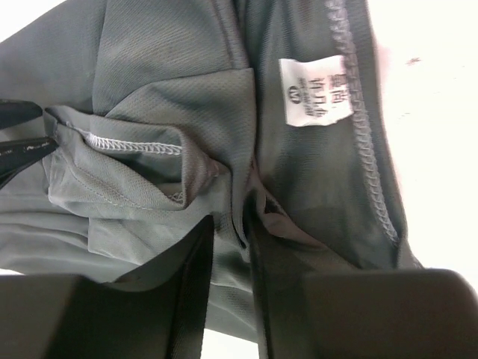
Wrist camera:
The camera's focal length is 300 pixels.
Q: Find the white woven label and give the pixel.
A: column 315, row 91
